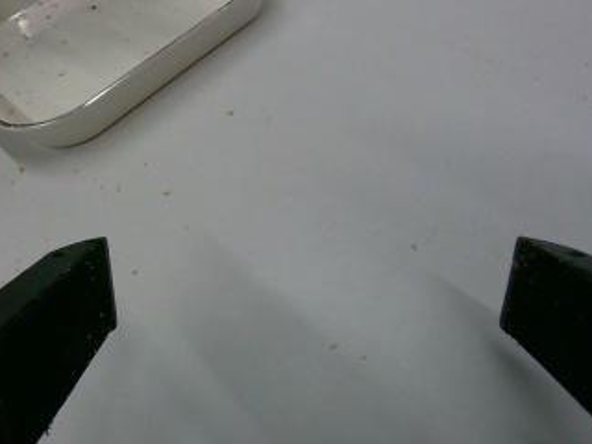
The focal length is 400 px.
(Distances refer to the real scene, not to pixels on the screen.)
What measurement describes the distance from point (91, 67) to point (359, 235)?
6.17 inches

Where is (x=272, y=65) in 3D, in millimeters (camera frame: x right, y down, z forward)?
(-10, -70, 179)

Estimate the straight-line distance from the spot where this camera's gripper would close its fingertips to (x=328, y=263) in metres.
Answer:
0.01

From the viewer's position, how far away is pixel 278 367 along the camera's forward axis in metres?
0.11

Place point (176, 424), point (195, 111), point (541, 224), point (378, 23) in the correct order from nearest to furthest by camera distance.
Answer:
point (176, 424) < point (541, 224) < point (195, 111) < point (378, 23)

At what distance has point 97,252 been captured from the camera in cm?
8.1

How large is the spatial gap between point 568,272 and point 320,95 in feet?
0.38

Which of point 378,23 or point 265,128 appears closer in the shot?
point 265,128

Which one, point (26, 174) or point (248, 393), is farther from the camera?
point (26, 174)

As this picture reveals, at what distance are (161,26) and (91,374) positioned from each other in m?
0.17

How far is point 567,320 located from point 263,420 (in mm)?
70

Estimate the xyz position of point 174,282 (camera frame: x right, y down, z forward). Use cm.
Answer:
(-3.8, 1.9, 12.4)

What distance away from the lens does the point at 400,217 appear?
129mm

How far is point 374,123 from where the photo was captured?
15.3 cm

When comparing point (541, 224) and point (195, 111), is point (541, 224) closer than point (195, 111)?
Yes

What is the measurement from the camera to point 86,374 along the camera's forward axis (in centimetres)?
11.1

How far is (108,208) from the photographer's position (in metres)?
0.14

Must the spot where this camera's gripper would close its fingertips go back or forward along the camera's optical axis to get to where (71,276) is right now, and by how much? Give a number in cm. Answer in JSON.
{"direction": "back", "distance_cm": 4.1}

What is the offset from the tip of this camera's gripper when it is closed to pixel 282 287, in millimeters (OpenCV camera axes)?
(-6, 13, 7)

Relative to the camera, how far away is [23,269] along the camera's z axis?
0.13 meters

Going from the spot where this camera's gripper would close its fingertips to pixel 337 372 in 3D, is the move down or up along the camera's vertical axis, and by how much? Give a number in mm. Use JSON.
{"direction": "down", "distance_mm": 33}

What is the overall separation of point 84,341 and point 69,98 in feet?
0.47

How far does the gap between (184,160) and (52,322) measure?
96mm

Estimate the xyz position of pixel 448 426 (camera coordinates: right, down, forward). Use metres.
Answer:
(0.036, 0.048, 0.096)

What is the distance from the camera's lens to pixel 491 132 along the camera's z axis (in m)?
0.14

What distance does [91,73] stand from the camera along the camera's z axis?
7.36 inches

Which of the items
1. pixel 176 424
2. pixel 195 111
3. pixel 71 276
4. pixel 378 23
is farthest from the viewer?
pixel 378 23
